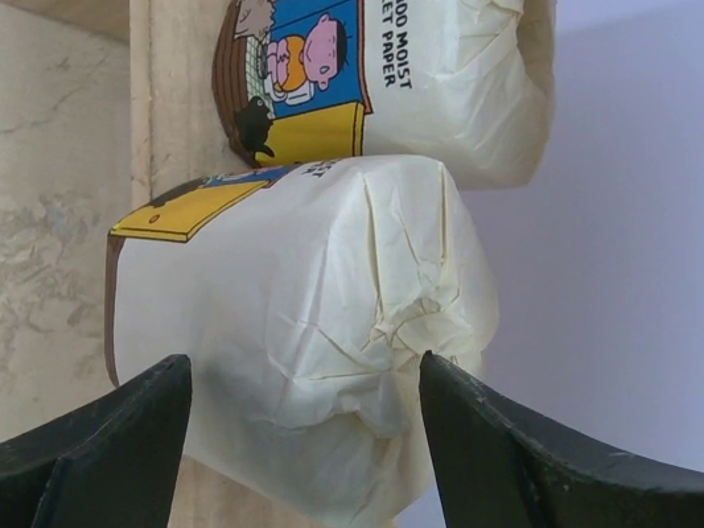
Is the closest approach of the TCP's axis to the white roll at pixel (305, 283) within 1.7 cm? Yes or no? No.
